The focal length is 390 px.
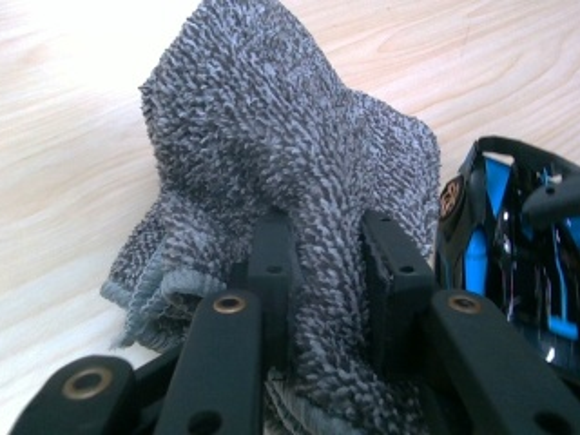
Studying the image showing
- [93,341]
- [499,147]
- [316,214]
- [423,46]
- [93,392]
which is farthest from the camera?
[423,46]

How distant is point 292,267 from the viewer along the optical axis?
0.235 feet

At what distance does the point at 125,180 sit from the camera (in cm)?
16.8

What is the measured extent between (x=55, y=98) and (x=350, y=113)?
0.153 metres

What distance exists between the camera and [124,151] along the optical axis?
0.175m

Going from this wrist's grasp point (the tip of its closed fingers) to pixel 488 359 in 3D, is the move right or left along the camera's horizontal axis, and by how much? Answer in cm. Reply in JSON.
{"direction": "right", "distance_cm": 1.9}

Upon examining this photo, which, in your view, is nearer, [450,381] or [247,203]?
[450,381]

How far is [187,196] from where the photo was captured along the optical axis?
0.276ft

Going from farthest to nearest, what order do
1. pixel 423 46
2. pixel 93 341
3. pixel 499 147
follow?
pixel 423 46 > pixel 499 147 > pixel 93 341

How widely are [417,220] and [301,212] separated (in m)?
0.033

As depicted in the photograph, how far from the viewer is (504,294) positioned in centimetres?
14.9

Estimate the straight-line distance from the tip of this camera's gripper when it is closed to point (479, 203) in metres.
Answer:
0.092

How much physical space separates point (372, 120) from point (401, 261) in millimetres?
44

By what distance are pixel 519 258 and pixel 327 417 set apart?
4.66 inches

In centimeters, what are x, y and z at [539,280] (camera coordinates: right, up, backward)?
(9.5, -2.4, -15.0)

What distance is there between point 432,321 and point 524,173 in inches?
5.53

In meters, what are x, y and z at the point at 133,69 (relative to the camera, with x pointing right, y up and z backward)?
(-0.080, 0.075, -0.198)

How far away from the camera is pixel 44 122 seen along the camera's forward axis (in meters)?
0.173

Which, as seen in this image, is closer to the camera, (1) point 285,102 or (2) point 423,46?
(1) point 285,102

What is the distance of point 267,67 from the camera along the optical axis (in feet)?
0.275

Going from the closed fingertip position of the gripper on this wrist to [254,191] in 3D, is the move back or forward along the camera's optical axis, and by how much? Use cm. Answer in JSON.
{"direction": "back", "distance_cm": 3.2}

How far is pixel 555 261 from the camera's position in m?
0.154

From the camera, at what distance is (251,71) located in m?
0.082

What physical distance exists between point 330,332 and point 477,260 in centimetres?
10.7

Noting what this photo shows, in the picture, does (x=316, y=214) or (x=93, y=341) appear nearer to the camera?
(x=316, y=214)

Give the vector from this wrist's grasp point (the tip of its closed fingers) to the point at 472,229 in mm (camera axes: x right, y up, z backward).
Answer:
(68, 3, -51)

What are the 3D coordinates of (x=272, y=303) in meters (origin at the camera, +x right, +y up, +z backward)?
(-0.003, -0.015, -0.067)
